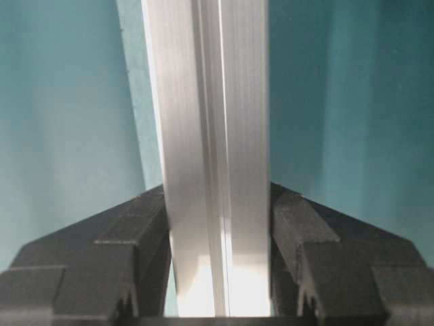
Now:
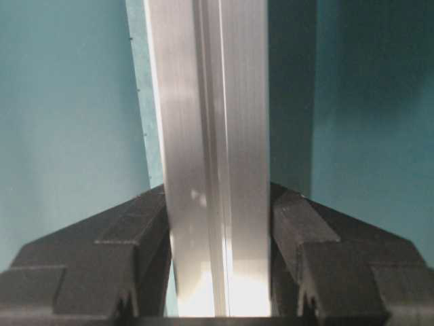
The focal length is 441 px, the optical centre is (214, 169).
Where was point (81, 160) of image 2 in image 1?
[83, 129]
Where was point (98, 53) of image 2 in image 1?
[96, 43]
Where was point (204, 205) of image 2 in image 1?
moved
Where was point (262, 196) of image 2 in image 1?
moved
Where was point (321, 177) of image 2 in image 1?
[274, 140]
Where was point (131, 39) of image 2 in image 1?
[121, 30]
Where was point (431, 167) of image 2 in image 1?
[360, 130]
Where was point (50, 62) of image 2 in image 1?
[57, 50]
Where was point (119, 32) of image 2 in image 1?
[112, 26]
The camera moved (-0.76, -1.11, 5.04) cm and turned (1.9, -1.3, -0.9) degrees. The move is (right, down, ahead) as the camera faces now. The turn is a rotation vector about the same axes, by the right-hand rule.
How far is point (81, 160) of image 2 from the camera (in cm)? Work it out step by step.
Match in image 1: (83, 129)
Lens distortion: small
With the camera's turn undone = (83, 129) rotated by (-1.9, 1.3, 0.9) degrees = (95, 142)
Shift in y = 142 − 160 = -18 px
Pixels from centre = 142 − 169 = -27 px
Depth = (focal length × move down − pixels from centre × move ahead) ÷ shift = (441 × (-1.11) − (-27) × 5.04) ÷ (-18) = (-489.51 − (-136.08)) ÷ (-18) = -353.43 ÷ (-18) = 19.6 cm
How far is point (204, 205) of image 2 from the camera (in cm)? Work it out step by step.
Match in image 1: it moved, so can't triangulate
Depth ≈ 11.7 cm
